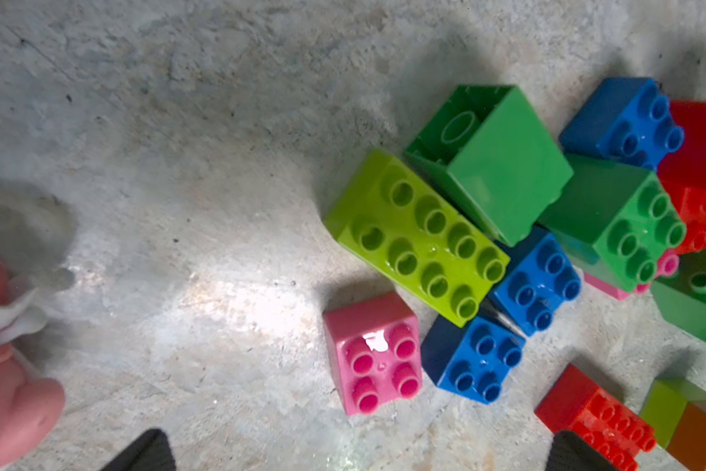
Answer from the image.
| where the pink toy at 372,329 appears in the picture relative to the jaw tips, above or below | above |
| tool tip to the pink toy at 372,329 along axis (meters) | 0.044 |
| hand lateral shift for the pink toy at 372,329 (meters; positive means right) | 0.005 |
